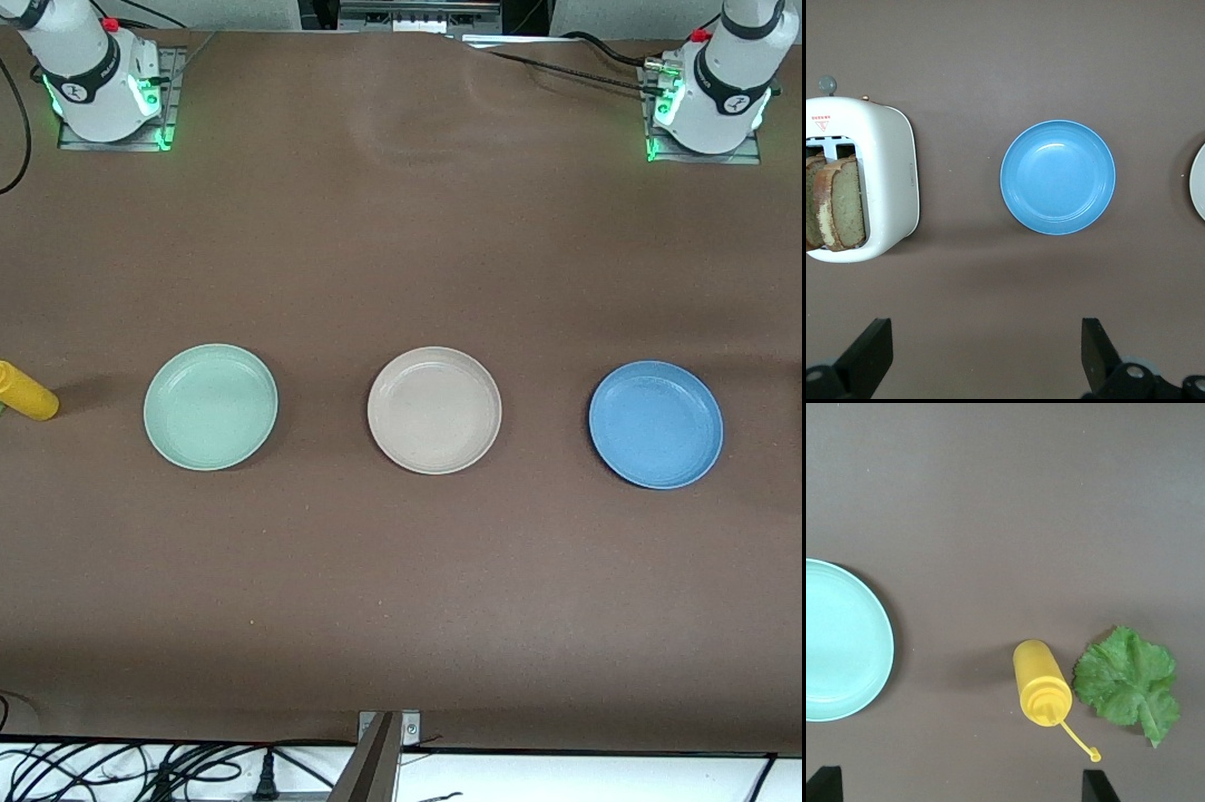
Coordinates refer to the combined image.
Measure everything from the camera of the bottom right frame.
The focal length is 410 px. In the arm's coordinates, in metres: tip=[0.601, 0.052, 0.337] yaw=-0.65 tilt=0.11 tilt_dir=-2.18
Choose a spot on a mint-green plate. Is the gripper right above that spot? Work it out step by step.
Mint-green plate: pixel (807, 638)
Going straight down, the gripper lands at: (979, 617)
Offset right in the image ≈ -0.207 m
Offset up in the image ≈ -0.022 m
Image right, in the arm's axes = (cos(yaw), sin(yaw)) = (cos(-0.65), sin(-0.65)) = (0.796, -0.605)
Image up, in the arm's axes = (-sin(yaw), cos(yaw)) = (0.605, 0.796)
Move = offset right · image right + offset up · image up = -0.207 · (0.796, -0.605) + (-0.022) · (0.605, 0.796) = (-0.178, 0.108) m
Target = tip + move = (0.601, 0.052) + (-0.178, 0.108) = (0.423, 0.160) m
Distance to move = √((-0.178)² + 0.108²) = 0.208 m
Lined up (within 0.02 m)? 0.208 ≥ 0.02, so no
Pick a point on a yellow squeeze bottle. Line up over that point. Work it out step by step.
Yellow squeeze bottle: pixel (1039, 680)
Going straight down, the gripper lands at: (979, 617)
Offset right in the image ≈ 0.056 m
Offset up in the image ≈ -0.034 m
Image right, in the arm's axes = (cos(yaw), sin(yaw)) = (cos(-0.65), sin(-0.65)) = (0.796, -0.605)
Image up, in the arm's axes = (-sin(yaw), cos(yaw)) = (0.605, 0.796)
Move = offset right · image right + offset up · image up = 0.056 · (0.796, -0.605) + (-0.034) · (0.605, 0.796) = (0.024, -0.061) m
Target = tip + move = (0.601, 0.052) + (0.024, -0.061) = (0.625, -0.009) m
Distance to move = √(0.024² + (-0.061)²) = 0.066 m
Lined up to begin with (within 0.02 m)? 0.066 ≥ 0.02, so no
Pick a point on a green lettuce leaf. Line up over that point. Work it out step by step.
Green lettuce leaf: pixel (1130, 680)
Going straight down, the gripper lands at: (979, 617)
Offset right in the image ≈ 0.185 m
Offset up in the image ≈ -0.082 m
Image right, in the arm's axes = (cos(yaw), sin(yaw)) = (cos(-0.65), sin(-0.65)) = (0.796, -0.605)
Image up, in the arm's axes = (-sin(yaw), cos(yaw)) = (0.605, 0.796)
Move = offset right · image right + offset up · image up = 0.185 · (0.796, -0.605) + (-0.082) · (0.605, 0.796) = (0.098, -0.177) m
Target = tip + move = (0.601, 0.052) + (0.098, -0.177) = (0.699, -0.125) m
Distance to move = √(0.098² + (-0.177)²) = 0.202 m
Lined up to begin with (within 0.02 m)? 0.202 ≥ 0.02, so no
